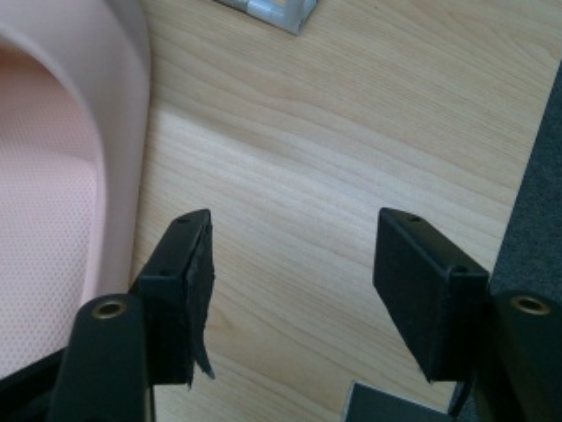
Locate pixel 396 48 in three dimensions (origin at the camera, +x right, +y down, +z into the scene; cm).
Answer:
(7.1, -10.1, 23.9)

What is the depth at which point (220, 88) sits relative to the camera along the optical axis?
0.729ft

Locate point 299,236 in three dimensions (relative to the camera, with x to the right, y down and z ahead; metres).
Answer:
(0.009, 0.013, 0.194)

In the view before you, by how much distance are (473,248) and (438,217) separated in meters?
0.02

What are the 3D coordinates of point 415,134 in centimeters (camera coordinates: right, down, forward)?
(7.5, -4.3, 21.9)

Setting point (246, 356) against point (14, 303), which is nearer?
point (14, 303)

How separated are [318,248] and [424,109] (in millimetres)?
105

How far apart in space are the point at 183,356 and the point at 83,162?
0.13 metres

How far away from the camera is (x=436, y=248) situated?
81 mm

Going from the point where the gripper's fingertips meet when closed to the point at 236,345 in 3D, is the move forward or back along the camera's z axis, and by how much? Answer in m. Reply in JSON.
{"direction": "forward", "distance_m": 0.062}

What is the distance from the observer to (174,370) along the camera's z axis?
73mm

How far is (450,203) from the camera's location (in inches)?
8.07

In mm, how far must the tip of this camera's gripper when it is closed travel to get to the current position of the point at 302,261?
80

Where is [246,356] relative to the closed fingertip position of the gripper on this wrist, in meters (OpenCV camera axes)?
(-0.019, 0.060, 0.061)

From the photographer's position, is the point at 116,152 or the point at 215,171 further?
the point at 215,171

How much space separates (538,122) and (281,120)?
0.486 ft

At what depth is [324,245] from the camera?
193mm

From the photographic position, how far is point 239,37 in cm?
23.6

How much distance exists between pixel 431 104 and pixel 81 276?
205 mm

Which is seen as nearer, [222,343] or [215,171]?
[222,343]

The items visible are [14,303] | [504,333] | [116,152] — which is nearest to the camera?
[504,333]

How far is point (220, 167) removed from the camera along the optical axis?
205 mm

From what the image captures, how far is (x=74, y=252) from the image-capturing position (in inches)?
6.15

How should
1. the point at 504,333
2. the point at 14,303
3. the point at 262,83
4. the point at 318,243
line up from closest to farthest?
the point at 504,333, the point at 14,303, the point at 318,243, the point at 262,83

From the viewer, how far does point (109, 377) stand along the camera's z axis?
0.170 feet

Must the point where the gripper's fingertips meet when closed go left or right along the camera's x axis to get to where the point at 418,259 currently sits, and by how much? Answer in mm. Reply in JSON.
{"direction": "right", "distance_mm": 25}

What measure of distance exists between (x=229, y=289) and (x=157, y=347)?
0.11 meters
